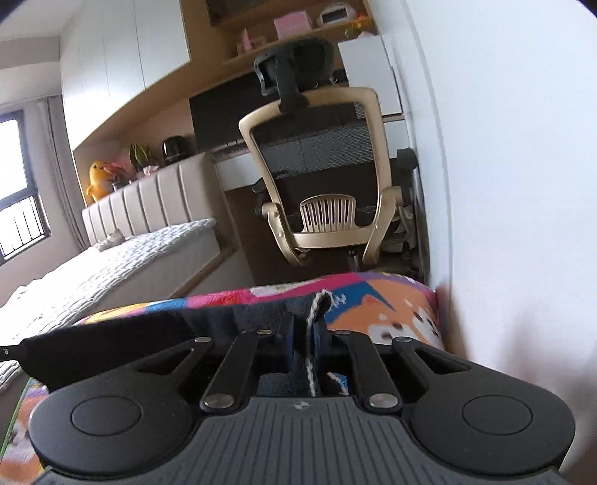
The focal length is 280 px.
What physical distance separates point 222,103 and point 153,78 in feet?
1.534

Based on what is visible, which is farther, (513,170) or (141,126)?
(141,126)

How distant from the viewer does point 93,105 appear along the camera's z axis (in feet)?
4.407

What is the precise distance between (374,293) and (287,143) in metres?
0.623

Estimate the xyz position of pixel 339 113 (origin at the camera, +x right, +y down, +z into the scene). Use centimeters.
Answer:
(10.4, -40.2, 71.5)

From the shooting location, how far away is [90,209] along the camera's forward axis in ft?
5.471

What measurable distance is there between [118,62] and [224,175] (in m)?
1.152

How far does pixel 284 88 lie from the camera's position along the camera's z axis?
662 mm

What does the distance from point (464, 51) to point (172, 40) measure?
155.1 cm

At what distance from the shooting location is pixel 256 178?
49.19 inches

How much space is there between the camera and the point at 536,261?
11.4cm

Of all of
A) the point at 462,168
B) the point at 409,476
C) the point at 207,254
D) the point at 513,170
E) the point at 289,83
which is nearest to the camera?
the point at 409,476

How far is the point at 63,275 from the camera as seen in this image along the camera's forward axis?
1135mm

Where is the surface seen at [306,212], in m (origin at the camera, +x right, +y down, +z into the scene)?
(0.013, -0.141, 0.919)

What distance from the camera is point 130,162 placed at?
1.721 metres

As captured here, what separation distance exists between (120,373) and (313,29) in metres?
1.612

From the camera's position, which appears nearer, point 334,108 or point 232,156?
point 334,108

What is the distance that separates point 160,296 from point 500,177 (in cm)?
105.1

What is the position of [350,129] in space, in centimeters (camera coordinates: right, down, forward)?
(14.1, -37.1, 76.0)

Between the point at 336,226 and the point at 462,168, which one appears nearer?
the point at 462,168

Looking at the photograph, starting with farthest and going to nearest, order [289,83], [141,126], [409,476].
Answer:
[141,126], [289,83], [409,476]

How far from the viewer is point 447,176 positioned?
368mm

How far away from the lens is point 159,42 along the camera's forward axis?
104.3cm
